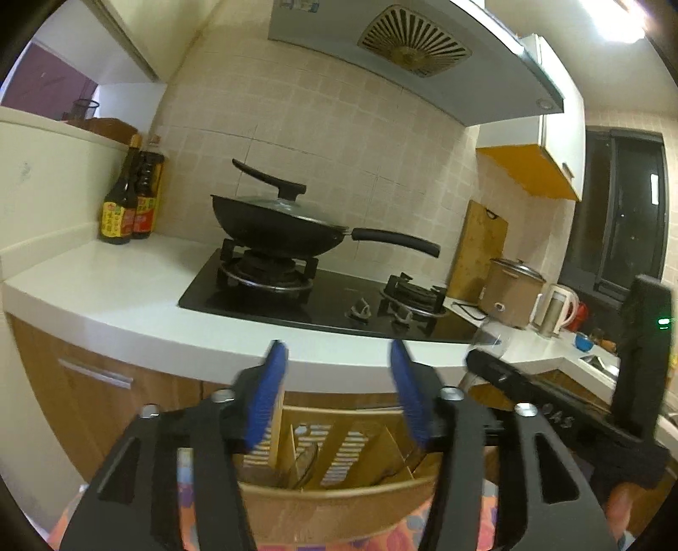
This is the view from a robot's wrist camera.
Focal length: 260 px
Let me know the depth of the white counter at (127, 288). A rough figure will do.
around 12 in

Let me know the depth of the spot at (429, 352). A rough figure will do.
around 17 in

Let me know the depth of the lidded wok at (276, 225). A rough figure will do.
around 17 in

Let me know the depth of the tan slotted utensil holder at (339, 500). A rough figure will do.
around 5 in

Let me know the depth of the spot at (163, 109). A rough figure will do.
around 23 in

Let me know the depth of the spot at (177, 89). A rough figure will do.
around 22 in

